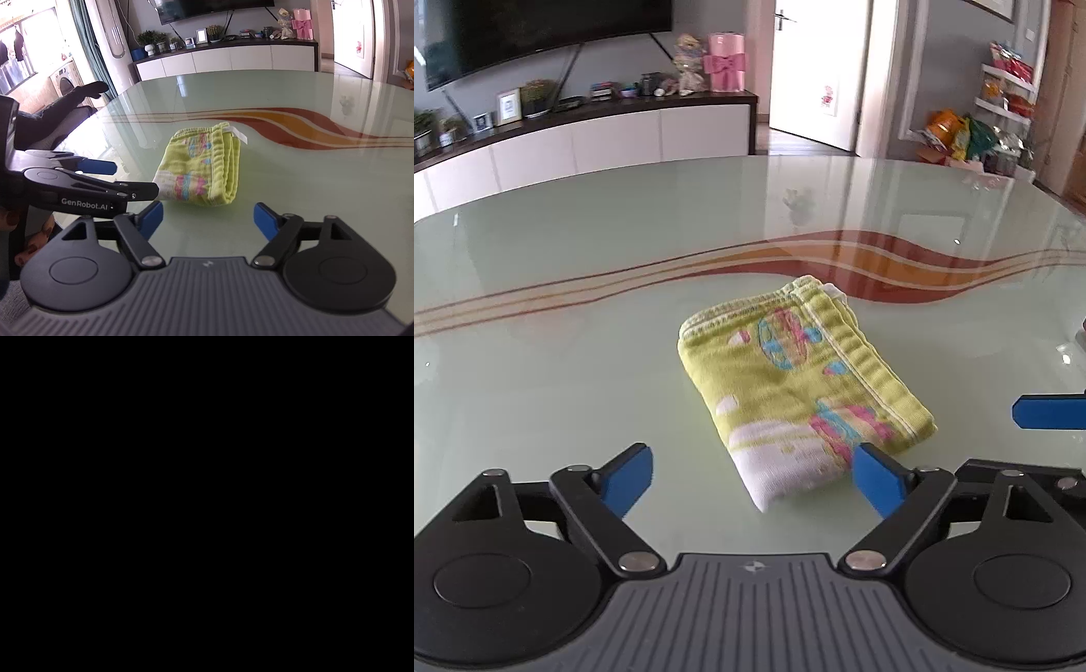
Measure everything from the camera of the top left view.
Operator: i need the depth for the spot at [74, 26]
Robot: Roughly 133.5 centimeters.
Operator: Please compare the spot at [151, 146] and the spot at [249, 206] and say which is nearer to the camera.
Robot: That would be the spot at [249, 206].
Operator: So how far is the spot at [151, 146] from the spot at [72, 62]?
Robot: The distance is about 246.4 centimeters.
